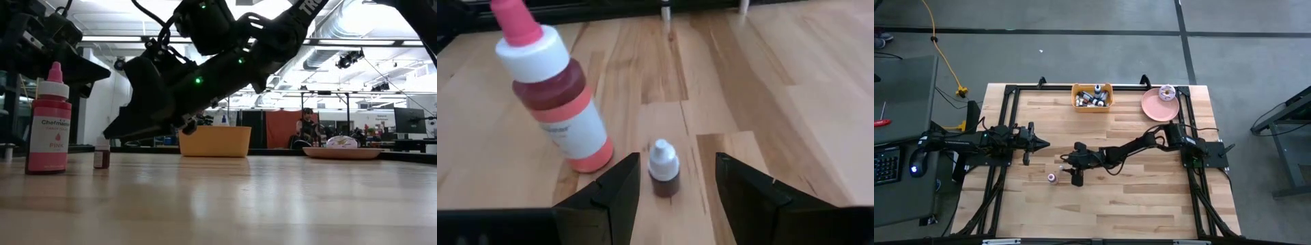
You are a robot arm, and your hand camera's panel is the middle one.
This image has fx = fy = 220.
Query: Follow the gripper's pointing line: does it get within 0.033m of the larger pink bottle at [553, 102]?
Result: No.
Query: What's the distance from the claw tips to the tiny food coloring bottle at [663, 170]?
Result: My estimate: 1.2cm.
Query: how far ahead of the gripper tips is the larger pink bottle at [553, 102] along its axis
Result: 0.6cm ahead.
